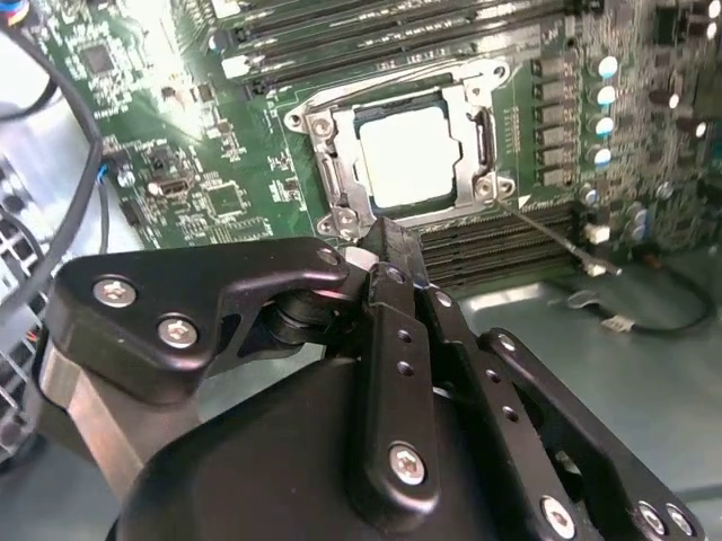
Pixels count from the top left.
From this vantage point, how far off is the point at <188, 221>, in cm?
23.3 centimetres, roughly.

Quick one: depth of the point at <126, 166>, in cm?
Its depth is about 21.6 centimetres.

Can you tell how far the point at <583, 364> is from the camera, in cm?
Around 20.9 centimetres.

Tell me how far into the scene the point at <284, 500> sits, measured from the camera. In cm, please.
Approximately 5.7 centimetres.

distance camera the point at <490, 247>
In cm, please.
Roughly 24.5 centimetres from the viewpoint.

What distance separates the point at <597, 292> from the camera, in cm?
Approximately 24.5 centimetres.

